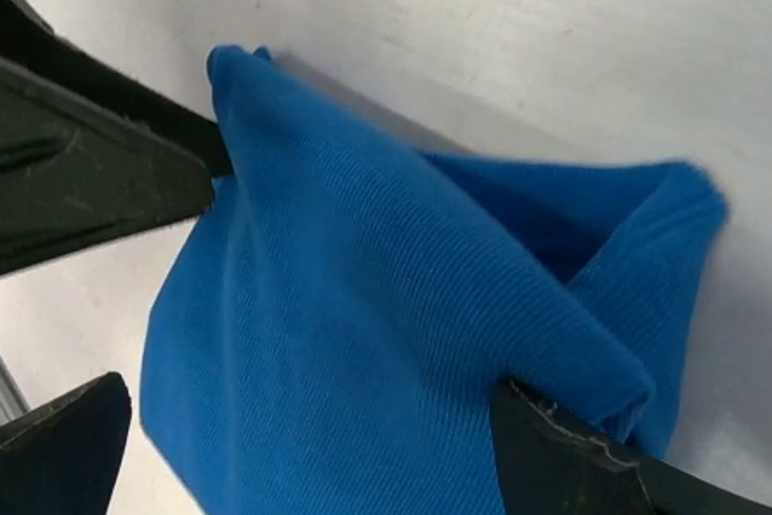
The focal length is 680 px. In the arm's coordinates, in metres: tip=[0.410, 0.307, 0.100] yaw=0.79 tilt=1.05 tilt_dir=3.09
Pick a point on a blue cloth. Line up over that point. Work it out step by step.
Blue cloth: pixel (361, 281)
Going straight down, the gripper lands at: (407, 369)
Error right in the picture ≈ -0.015 m
Error up in the picture ≈ 0.021 m
Picture right, in the arm's axes = (cos(yaw), sin(yaw)) = (cos(0.79), sin(0.79)) = (0.704, 0.710)
Picture up, in the arm's axes = (-sin(yaw), cos(yaw)) = (-0.710, 0.704)
Move = error right * picture right + error up * picture up = -0.015 * (0.704, 0.710) + 0.021 * (-0.710, 0.704) = (-0.025, 0.004) m
Target = tip + move = (0.410, 0.307) + (-0.025, 0.004) = (0.385, 0.311) m
Distance to move = sqrt((-0.025)^2 + 0.004^2) = 0.025 m
Already lined up (within 0.02 m)? 0.025 >= 0.02, so no
